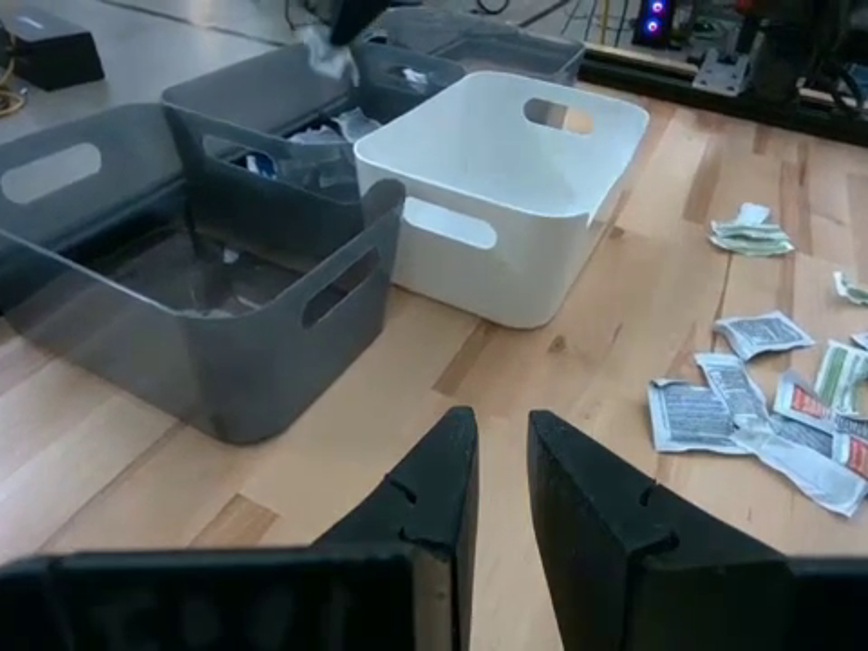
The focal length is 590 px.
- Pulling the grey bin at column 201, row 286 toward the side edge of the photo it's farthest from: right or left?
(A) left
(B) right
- (B) right
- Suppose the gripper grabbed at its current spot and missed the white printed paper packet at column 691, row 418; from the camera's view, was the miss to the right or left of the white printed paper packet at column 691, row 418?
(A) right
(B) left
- (B) left
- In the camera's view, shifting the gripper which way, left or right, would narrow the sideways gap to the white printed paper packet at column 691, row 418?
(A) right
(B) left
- (A) right
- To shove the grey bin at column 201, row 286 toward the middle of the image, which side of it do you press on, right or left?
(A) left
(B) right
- (A) left
